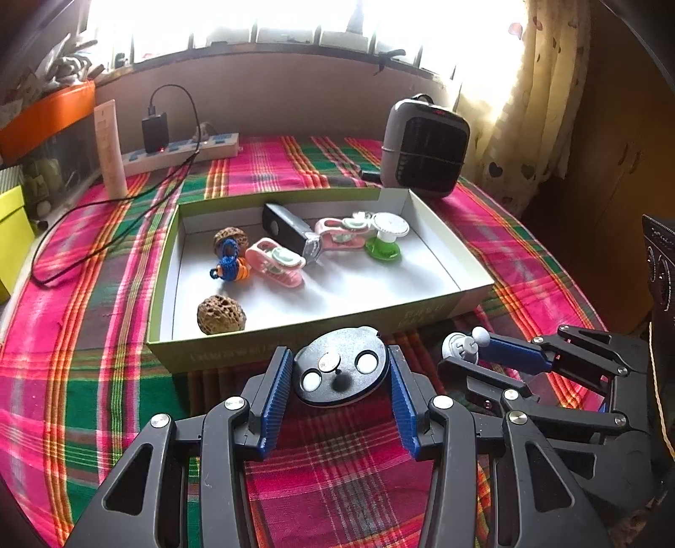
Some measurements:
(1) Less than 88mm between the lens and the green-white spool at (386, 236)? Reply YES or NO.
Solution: NO.
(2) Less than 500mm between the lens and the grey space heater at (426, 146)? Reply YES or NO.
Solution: YES.
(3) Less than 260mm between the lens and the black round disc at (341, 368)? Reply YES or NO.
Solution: YES.
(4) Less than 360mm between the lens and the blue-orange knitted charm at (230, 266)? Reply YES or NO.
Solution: YES.
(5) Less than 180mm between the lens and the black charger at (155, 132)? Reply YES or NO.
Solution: NO.
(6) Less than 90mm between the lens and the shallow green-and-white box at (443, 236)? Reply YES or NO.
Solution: NO.
